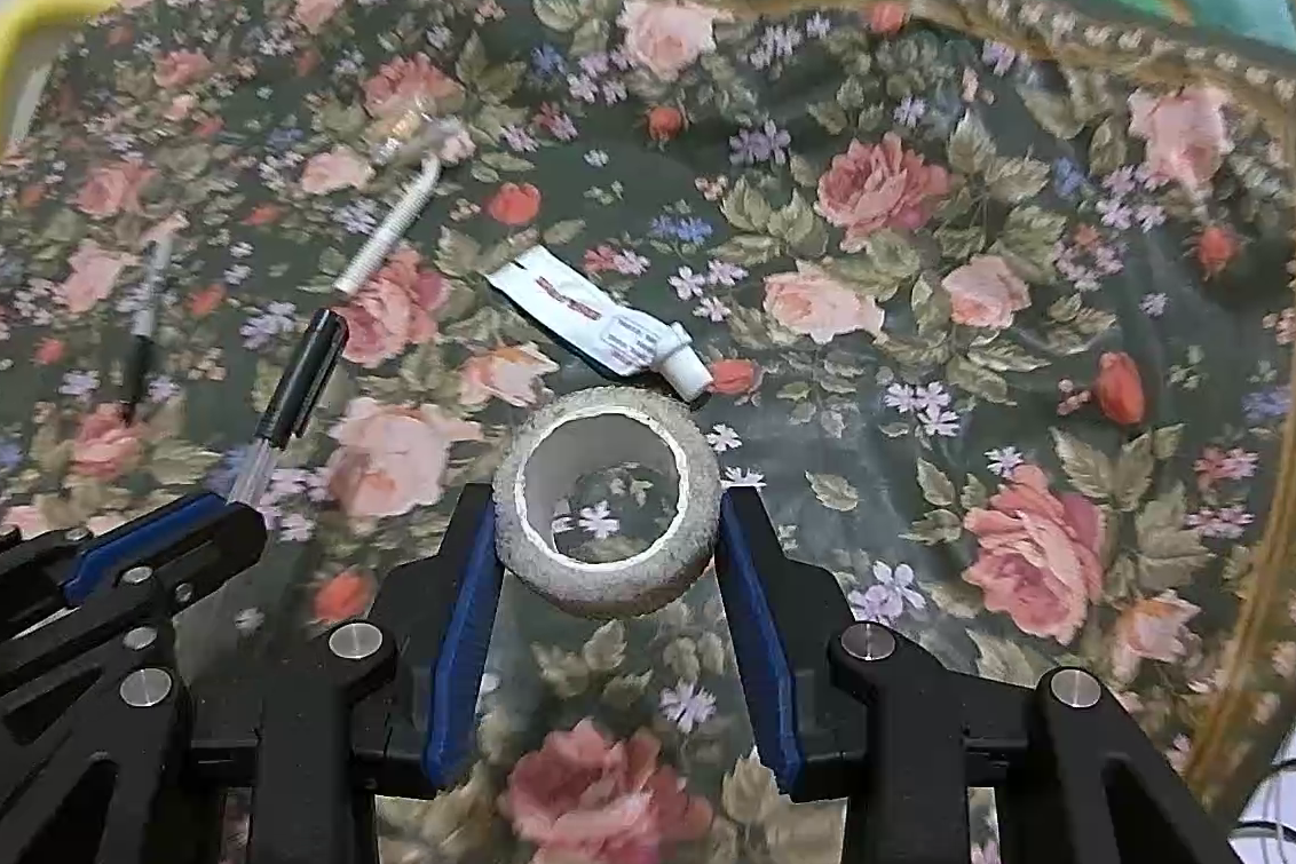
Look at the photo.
<question>Determine whether the tape roll near (586, 433) is wider than 0.065 m. Reply YES or NO.</question>
<answer>NO.</answer>
<question>How far is the floral bedspread near (1032, 293) located from the tape roll near (586, 433)? Measure in m. Leave out the unit.</question>
<answer>0.203</answer>
<question>What's the distance to the tape roll near (586, 433) from the camera position? Measure in m. Leave out the unit.</question>
<answer>0.127</answer>
<question>What's the range from the camera to the floral bedspread near (1032, 293)? Measure in m. Leave out the unit.</question>
<answer>0.235</answer>
